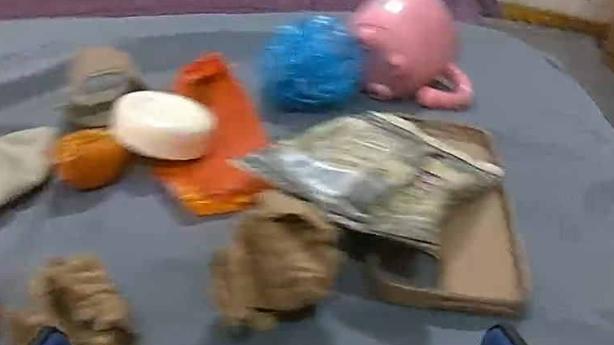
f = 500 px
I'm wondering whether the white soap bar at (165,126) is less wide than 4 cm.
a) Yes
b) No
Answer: b
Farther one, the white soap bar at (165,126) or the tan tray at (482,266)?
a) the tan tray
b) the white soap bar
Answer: b
